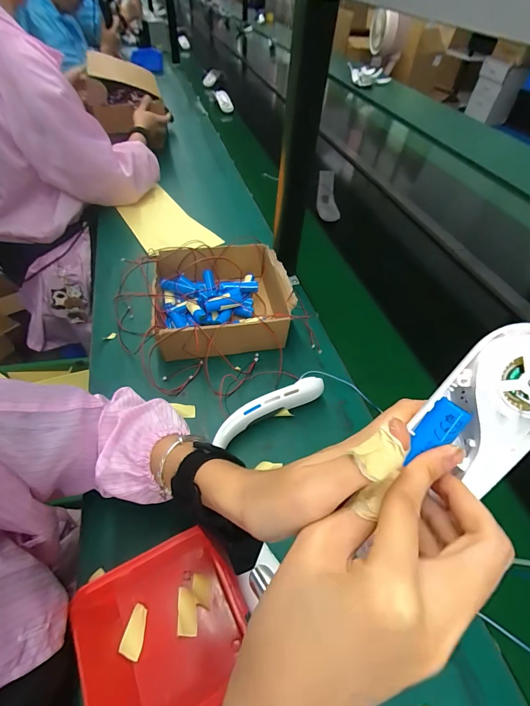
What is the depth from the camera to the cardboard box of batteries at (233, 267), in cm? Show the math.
Edge pixels: (152, 302), (296, 302)
Actual size across the line of sight: about 24.9 cm
Apparent size = 296 - 152 = 144 px
Focal length: about 340 px
Distance from the camera = focal length * actual size / apparent size = 340 * 24.9 / 144 = 58.8 cm
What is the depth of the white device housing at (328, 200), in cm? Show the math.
Edge pixels: (322, 170), (329, 223)
Actual size across the line of sight: about 14.5 cm
Apparent size = sqrt((329 - 322)^2 + (223 - 170)^2) = 53 px
Distance from the camera = focal length * actual size / apparent size = 340 * 14.5 / 53 = 93.0 cm
